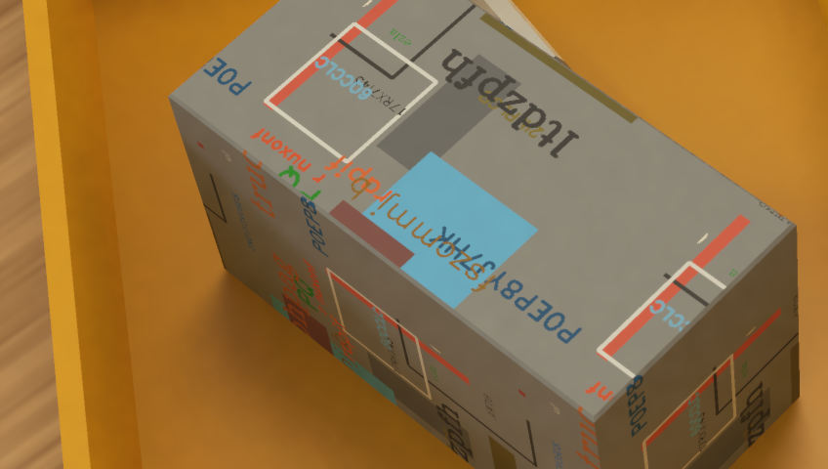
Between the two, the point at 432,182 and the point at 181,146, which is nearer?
the point at 432,182

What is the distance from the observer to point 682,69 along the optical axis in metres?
0.71

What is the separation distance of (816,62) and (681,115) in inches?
1.50

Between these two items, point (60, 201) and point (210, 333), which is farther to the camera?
point (210, 333)

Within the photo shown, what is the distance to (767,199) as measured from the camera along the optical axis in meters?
0.69

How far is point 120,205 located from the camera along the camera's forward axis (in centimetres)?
70.9

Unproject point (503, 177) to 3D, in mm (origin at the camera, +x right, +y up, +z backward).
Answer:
(20, 13, -609)

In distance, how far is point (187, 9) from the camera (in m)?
0.74

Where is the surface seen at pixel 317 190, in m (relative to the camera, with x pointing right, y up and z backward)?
(-0.021, 0.010, -0.613)

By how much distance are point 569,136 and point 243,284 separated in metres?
0.12

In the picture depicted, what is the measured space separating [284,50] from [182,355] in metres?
0.09

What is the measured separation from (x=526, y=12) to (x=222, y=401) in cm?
13.7

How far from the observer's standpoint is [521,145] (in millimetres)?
613

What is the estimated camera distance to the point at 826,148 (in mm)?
692

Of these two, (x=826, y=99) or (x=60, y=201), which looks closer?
(x=60, y=201)

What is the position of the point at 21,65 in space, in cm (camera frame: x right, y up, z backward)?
(-10.5, 4.5, -74.3)

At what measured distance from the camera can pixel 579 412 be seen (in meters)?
0.57

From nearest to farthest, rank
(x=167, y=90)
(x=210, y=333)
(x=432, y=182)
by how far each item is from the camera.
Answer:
(x=432, y=182) → (x=210, y=333) → (x=167, y=90)

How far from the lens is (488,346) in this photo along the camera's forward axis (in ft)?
1.93

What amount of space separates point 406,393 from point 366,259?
55mm

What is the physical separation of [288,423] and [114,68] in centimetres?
12.3

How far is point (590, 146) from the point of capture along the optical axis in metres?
0.61

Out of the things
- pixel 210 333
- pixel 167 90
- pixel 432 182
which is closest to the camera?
pixel 432 182
